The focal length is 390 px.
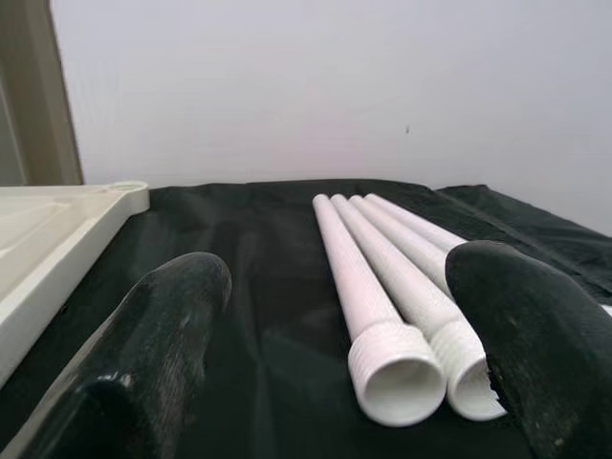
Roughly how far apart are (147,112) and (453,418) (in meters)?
0.55

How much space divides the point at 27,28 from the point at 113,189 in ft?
0.81

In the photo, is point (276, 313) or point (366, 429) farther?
point (276, 313)

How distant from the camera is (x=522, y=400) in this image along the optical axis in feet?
0.23

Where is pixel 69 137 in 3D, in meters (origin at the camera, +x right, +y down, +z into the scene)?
(-0.347, -0.129, 0.565)

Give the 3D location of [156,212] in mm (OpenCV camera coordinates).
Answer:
(-195, -16, 505)

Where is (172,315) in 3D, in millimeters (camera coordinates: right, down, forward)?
(-23, 16, 68)

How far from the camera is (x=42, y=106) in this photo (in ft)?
1.80

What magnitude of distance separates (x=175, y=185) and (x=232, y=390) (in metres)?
0.43

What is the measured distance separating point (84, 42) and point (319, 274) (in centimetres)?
46.9

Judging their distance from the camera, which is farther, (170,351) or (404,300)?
(404,300)

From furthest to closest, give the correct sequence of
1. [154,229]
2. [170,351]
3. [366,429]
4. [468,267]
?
[154,229]
[366,429]
[468,267]
[170,351]

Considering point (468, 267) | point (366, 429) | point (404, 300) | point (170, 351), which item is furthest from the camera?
point (404, 300)

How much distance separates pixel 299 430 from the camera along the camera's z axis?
0.20 m

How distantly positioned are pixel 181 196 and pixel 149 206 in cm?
4.4

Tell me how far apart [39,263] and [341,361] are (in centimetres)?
28.3

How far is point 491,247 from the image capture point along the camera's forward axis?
0.09 meters

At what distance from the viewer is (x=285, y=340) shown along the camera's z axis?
0.27 metres

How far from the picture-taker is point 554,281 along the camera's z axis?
0.228ft

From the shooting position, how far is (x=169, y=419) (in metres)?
0.06

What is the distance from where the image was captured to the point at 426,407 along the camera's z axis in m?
0.20

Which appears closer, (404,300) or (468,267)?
(468,267)

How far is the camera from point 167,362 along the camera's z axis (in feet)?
0.20
